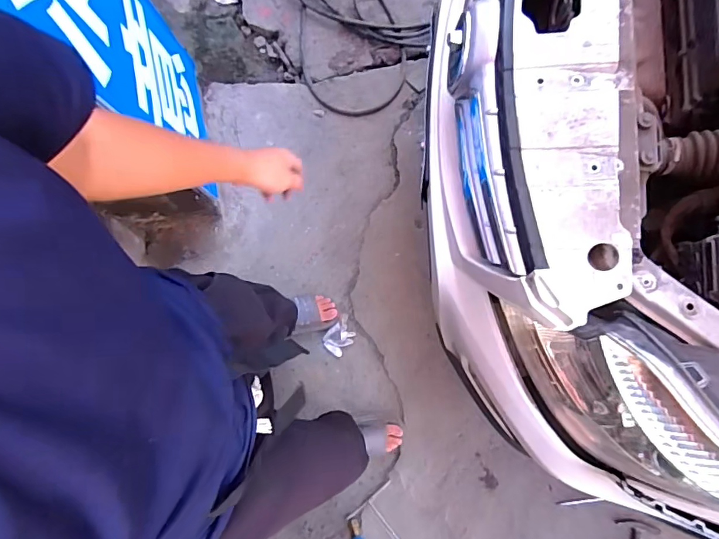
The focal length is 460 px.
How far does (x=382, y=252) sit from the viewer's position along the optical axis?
4.947 ft

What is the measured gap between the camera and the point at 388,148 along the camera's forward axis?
61.69 inches

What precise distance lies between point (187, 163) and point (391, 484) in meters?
1.159

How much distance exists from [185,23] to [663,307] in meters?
1.775

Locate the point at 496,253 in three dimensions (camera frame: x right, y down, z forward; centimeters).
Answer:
(22.6, -2.6, 76.2)

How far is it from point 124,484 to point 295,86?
5.042 ft

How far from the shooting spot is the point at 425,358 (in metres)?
1.423

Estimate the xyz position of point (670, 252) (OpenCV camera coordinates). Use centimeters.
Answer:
(54.7, -3.1, 81.0)

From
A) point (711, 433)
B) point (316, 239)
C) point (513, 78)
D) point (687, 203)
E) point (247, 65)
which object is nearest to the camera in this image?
point (711, 433)

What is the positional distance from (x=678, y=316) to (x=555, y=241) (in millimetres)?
187

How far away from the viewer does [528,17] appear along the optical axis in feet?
2.390

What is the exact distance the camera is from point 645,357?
0.606 m

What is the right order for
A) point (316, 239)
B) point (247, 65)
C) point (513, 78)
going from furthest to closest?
point (247, 65) > point (316, 239) > point (513, 78)

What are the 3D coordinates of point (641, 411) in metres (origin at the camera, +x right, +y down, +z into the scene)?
(0.374, 0.188, 0.609)

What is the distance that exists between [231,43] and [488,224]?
1360 millimetres

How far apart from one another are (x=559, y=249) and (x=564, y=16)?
370mm

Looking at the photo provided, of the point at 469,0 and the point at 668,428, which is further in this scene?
the point at 469,0

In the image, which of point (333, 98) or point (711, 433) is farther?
point (333, 98)

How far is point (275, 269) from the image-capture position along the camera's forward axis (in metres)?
1.494

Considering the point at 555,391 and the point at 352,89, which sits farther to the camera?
the point at 352,89

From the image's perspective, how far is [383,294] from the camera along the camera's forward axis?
4.853 feet

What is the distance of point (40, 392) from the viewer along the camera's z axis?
0.775 feet

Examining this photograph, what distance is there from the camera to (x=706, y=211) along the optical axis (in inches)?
30.94
